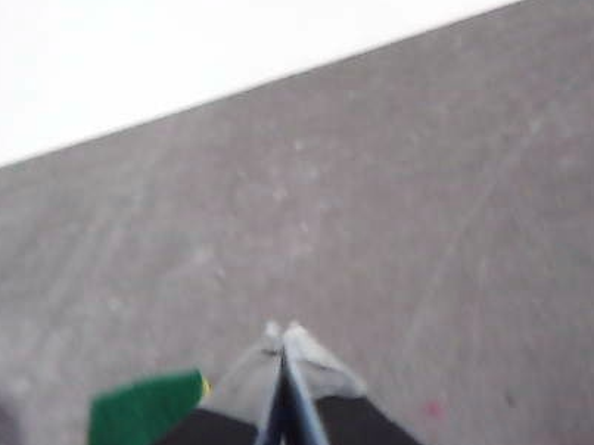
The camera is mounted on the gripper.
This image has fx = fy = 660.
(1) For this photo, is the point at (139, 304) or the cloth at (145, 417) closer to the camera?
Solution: cloth at (145, 417)
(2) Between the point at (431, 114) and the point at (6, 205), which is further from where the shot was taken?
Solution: point at (6, 205)
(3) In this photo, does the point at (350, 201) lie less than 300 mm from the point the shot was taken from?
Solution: no
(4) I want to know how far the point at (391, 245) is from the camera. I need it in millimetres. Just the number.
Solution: 454
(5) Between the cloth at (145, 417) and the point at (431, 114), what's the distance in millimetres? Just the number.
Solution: 372
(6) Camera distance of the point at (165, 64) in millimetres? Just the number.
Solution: 790
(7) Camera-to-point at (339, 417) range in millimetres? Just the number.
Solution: 93
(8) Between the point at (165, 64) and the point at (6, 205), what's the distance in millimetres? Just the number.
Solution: 246
